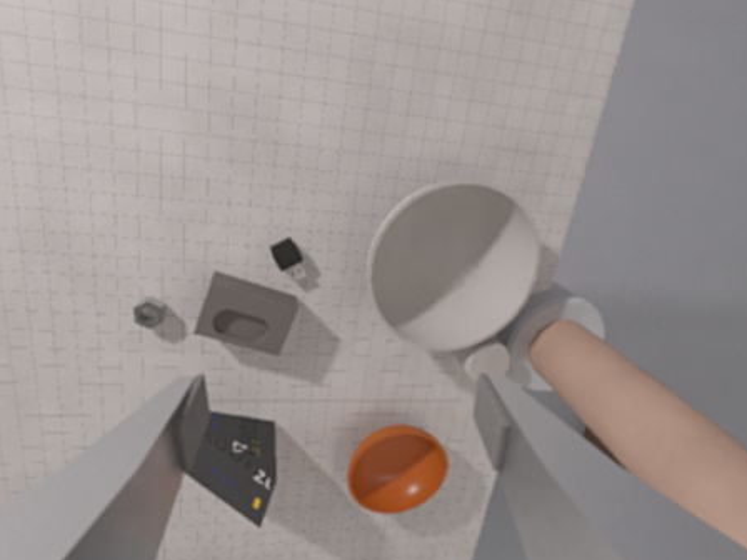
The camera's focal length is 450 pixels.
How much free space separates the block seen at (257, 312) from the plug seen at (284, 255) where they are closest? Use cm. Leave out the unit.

1.2

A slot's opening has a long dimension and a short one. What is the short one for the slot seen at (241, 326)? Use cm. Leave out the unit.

2.1

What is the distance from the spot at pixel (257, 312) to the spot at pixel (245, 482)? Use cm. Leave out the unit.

12.8

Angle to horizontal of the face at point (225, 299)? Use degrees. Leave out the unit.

0

